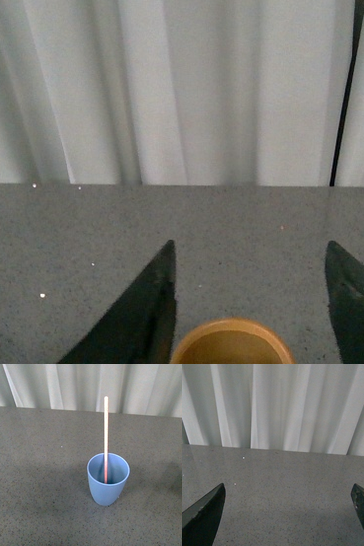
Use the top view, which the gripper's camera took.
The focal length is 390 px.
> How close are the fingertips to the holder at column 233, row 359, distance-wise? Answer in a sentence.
It measures 22.9 cm.
